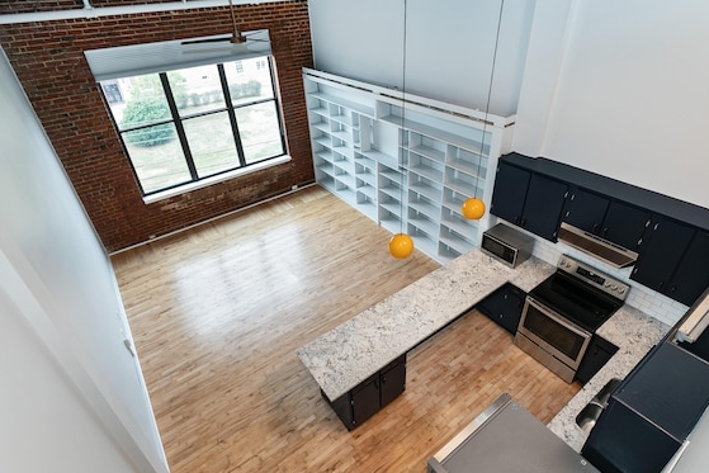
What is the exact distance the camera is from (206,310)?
5266 mm

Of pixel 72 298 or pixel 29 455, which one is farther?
pixel 72 298

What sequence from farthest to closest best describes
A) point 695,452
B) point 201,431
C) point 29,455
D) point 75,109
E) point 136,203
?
point 136,203, point 75,109, point 201,431, point 695,452, point 29,455

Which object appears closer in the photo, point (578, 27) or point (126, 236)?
point (578, 27)

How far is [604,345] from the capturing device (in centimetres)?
361

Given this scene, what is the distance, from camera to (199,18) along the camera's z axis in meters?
5.76

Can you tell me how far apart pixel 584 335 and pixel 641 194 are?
1.46 m

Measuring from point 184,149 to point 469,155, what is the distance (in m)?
4.83

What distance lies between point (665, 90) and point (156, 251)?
7132mm

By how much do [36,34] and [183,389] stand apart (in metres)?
4.93

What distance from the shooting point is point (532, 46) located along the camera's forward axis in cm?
375

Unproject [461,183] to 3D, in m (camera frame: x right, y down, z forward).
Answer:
(1.50, -0.75, 5.15)

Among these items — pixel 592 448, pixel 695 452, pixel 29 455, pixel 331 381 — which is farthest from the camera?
pixel 331 381

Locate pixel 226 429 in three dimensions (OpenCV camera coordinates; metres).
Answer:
(-1.32, 1.98, 3.87)

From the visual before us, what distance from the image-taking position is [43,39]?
487 cm

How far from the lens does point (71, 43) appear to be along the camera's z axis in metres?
5.05

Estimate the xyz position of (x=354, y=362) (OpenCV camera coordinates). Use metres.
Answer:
(0.00, 1.15, 3.43)

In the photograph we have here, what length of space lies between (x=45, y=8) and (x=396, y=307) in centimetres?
587

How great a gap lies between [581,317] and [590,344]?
263mm

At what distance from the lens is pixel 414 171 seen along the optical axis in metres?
5.58

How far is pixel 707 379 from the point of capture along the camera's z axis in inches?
89.2

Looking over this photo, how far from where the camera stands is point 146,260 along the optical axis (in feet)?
20.6

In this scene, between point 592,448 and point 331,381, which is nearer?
point 592,448
